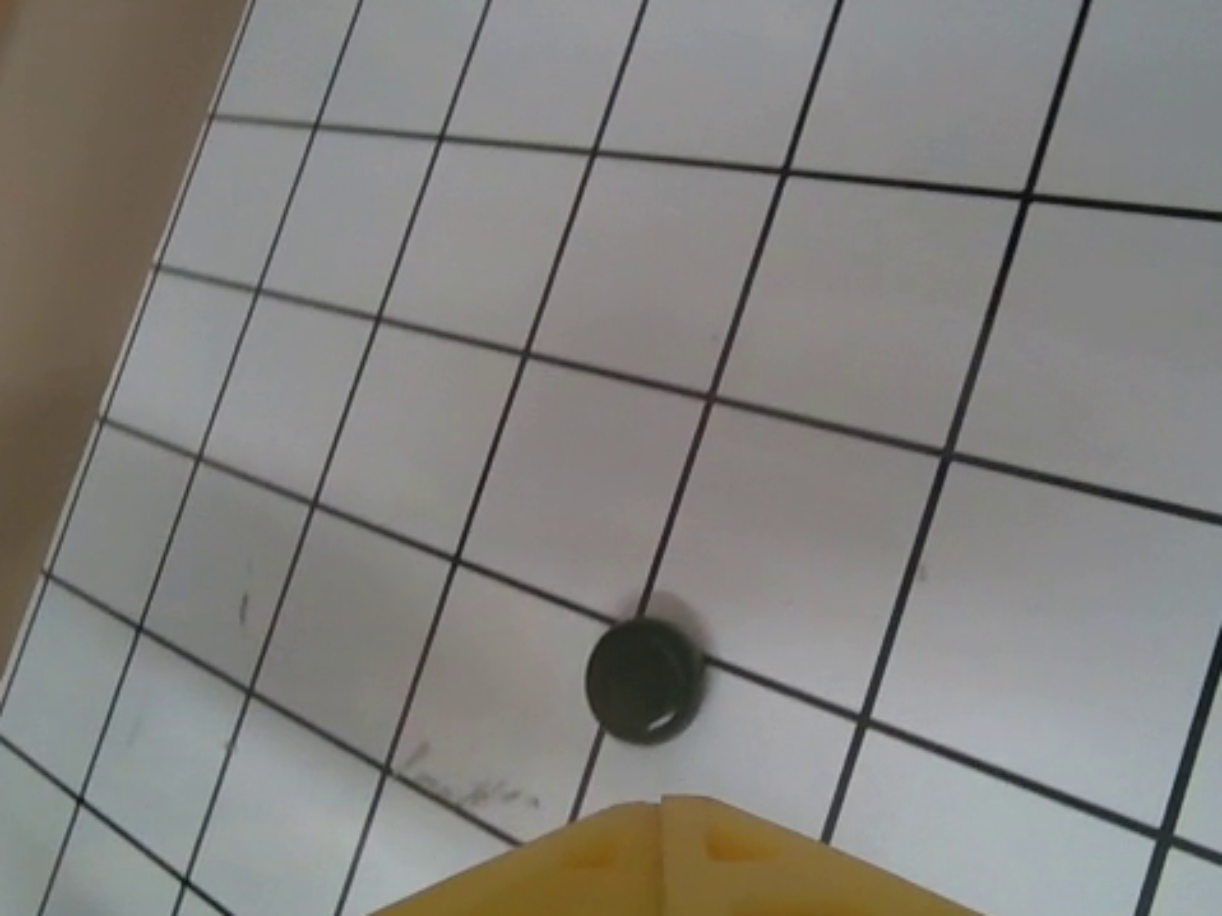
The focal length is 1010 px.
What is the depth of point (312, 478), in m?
0.519
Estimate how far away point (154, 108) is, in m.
0.657
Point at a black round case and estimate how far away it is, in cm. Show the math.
Position in the image: (646, 679)
Edge pixels: (644, 618), (644, 743)
Size in pixels = 743 - 618 = 125 px
Physical size ≈ 4.7 cm
Depth = focal length · physical size / size in pixels = 1010 · 4.7 / 125 = 38.0 cm
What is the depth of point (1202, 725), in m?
0.310
